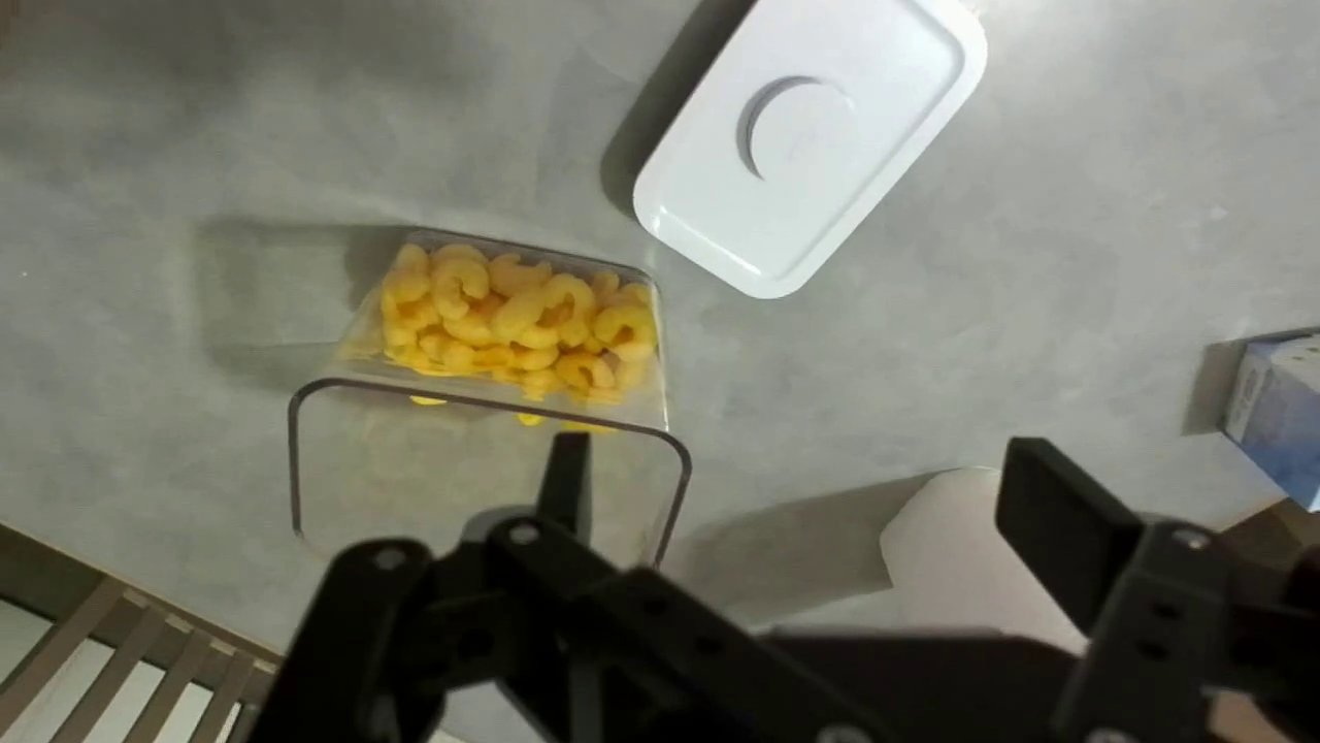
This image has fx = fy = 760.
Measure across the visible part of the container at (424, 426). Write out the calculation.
Real size ~ 15.3 cm
Edges: (297, 391), (667, 401)
Apparent size = sqrt((667 - 297)**2 + (401 - 391)**2) = 370 px
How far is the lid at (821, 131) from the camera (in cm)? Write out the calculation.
Real size ~ 10.5 cm
Edges: (723, 50), (890, 188)
Apparent size = sqrt((890 - 723)**2 + (188 - 50)**2) = 217 px
Distance = focal length * real size / apparent size = 760 * 10.5 / 217 = 36.8 cm
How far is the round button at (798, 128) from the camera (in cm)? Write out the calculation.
Real size ~ 5.2 cm
Edges: (746, 136), (856, 121)
Apparent size = sqrt((856 - 746)**2 + (136 - 121)**2) = 111 px
Distance = focal length * real size / apparent size = 760 * 5.2 / 111 = 35.6 cm
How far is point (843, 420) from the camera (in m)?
0.50
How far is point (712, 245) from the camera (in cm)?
39.8
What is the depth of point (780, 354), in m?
0.47
